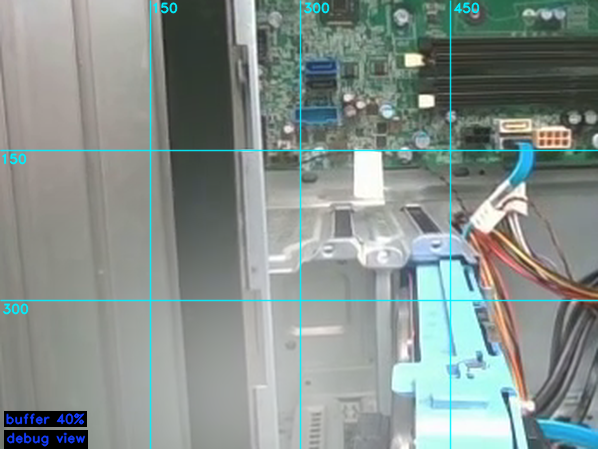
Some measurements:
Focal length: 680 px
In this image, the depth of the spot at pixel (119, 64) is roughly 15.2 inches.
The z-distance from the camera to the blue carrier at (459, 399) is 5.0 inches.
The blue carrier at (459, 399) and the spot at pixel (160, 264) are 11.7 inches apart.
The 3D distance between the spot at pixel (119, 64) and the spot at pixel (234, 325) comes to 8.6 inches.
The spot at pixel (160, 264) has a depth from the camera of 15.9 inches.
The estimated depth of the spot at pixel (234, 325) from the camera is 8.7 inches.
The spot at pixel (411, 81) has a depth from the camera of 14.1 inches.
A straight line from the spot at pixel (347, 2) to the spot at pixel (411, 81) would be 2.1 inches long.
